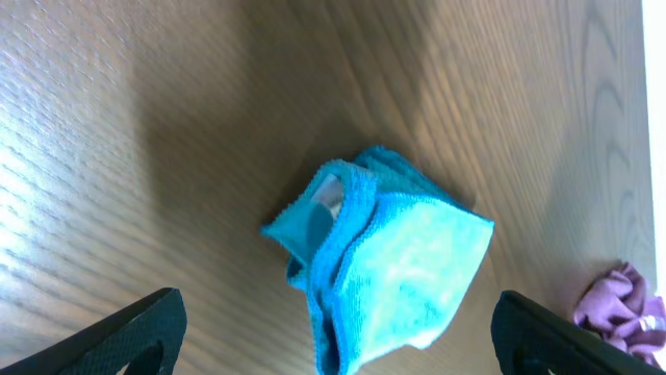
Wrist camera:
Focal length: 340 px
<question>Is the cloth at (385, 243) right of the gripper or left of it? Return JSON.</question>
<answer>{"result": "right"}</answer>
<question>If we only count the gripper's forward direction, how far is the cloth at (385, 243) from the fingertips, in inches? Return JSON.</question>
<answer>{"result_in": 3}</answer>
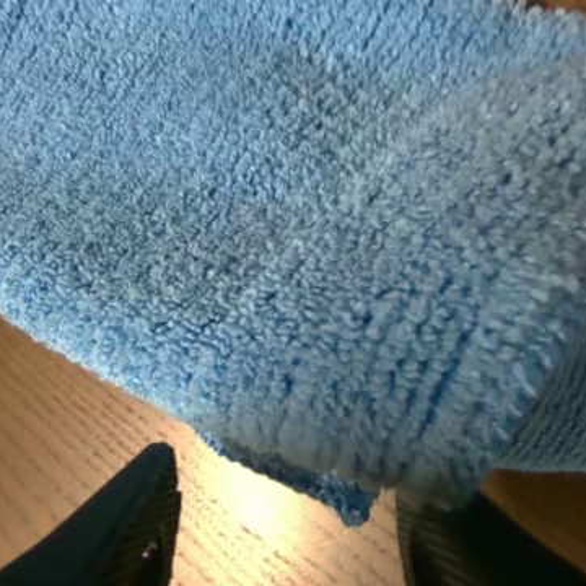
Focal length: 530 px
<question>Is the sky-blue cloth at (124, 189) right of the gripper or left of it? Return JSON.</question>
<answer>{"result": "left"}</answer>
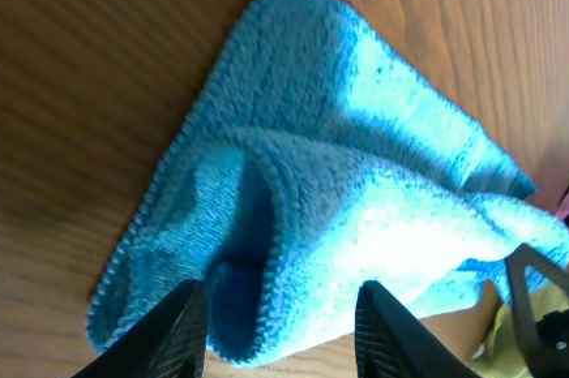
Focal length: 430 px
<question>Is the sky-blue cloth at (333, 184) right of the gripper or left of it? Return JSON.</question>
<answer>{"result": "right"}</answer>
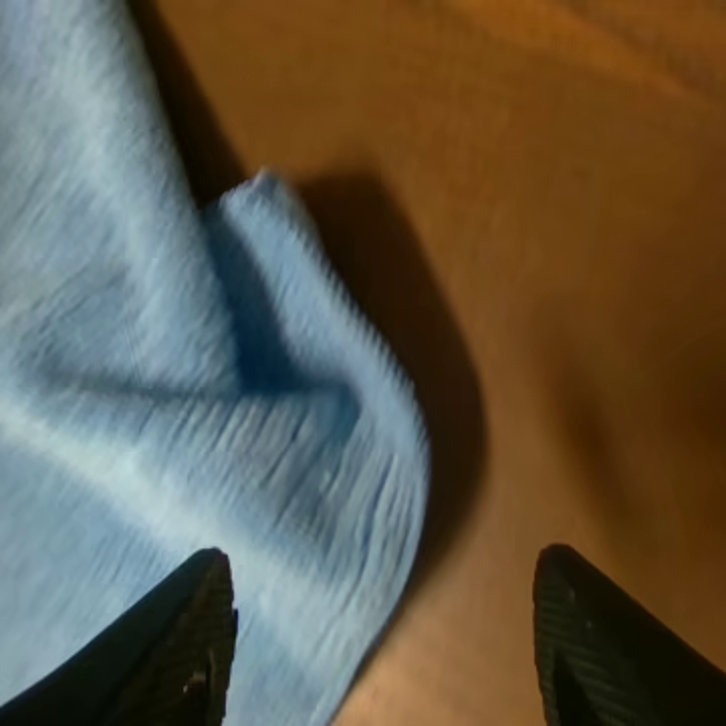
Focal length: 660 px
<question>Is the sky-blue cloth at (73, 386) right of the gripper or left of it? Return JSON.</question>
<answer>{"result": "left"}</answer>
